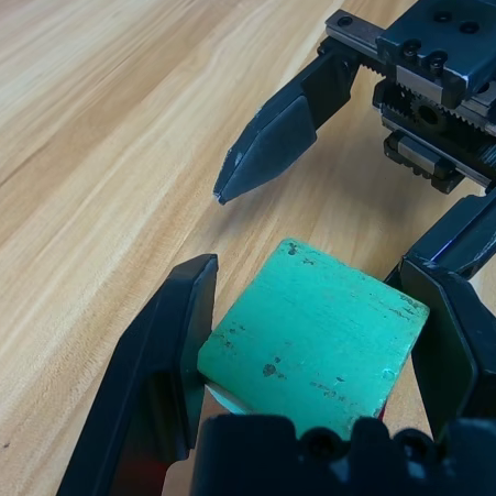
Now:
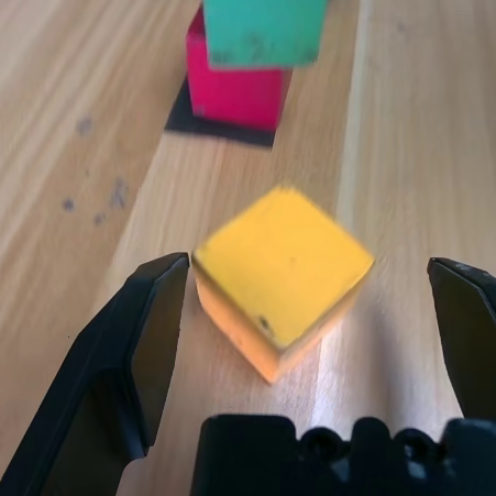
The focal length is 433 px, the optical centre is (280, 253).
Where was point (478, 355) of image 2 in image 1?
on the gripper
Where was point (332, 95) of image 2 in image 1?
hidden
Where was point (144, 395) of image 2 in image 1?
on the gripper
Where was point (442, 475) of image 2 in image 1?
on the gripper
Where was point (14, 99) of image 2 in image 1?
[36, 417]
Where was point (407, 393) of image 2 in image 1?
out of view
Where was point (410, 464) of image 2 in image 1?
on the gripper
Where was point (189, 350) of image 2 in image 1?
out of view
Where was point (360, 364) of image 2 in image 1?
out of view
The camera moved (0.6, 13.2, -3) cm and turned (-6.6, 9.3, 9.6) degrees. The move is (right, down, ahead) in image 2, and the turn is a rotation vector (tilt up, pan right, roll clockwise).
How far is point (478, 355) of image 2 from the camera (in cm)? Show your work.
In image 1: it moves with the camera, so can't triangulate
Depth by eye ≈ 9.6 cm
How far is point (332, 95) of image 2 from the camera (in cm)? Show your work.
In image 1: hidden, so can't triangulate
Depth by eye ≈ 21.2 cm
